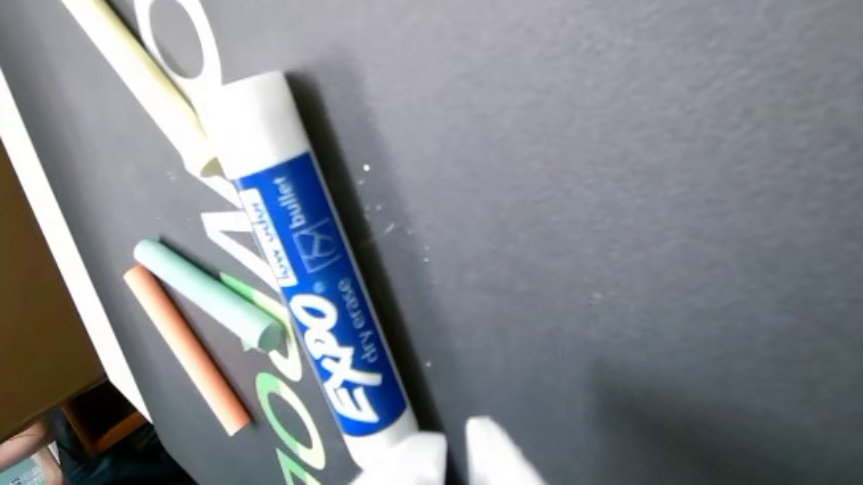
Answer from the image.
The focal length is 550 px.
estimated width of the marker at 313,273 (m) ... 0.016
the marker at 313,273 end-to-end length (m) ... 0.083
lens-to-marker at 313,273 distance (m) ... 0.114
